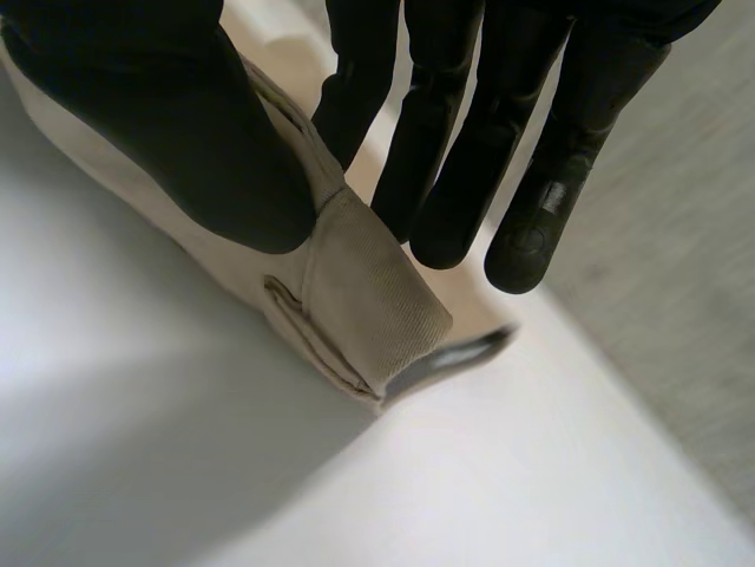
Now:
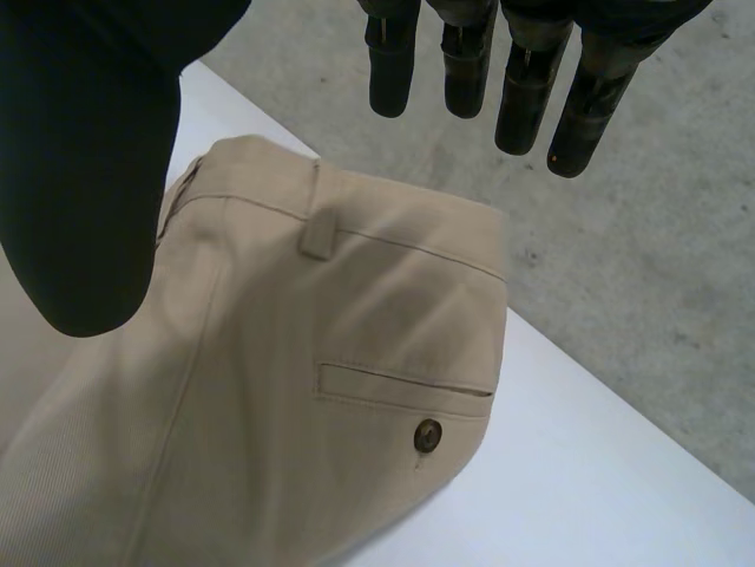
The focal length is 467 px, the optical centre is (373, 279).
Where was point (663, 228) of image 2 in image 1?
[737, 272]
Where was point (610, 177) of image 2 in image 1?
[693, 211]
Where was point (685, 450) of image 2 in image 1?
[706, 490]
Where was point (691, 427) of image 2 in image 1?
[718, 469]
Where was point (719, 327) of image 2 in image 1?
out of view
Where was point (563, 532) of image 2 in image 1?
[577, 532]
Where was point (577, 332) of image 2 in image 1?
[623, 354]
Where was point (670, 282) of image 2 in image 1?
[731, 326]
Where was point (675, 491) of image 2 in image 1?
[688, 525]
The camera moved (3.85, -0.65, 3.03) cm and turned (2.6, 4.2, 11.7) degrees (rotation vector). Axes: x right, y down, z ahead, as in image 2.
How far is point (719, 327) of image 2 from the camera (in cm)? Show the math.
Same point in image 1: out of view, so can't triangulate
Depth ≈ 54.6 cm
